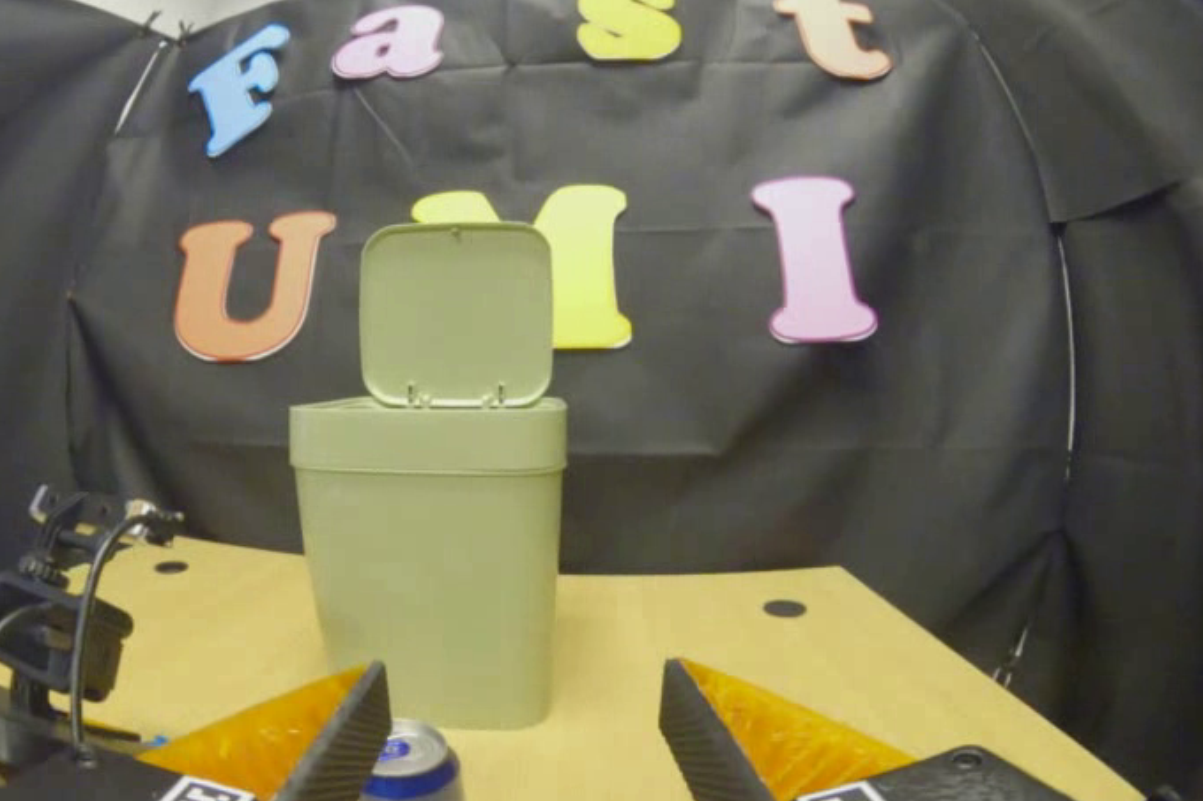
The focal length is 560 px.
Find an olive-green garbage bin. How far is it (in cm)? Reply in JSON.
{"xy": [430, 462], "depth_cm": 36.2}
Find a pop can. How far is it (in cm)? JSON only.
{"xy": [414, 793], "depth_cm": 21.3}
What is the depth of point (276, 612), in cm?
60.1
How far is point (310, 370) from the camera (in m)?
0.873
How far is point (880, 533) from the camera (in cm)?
75.3
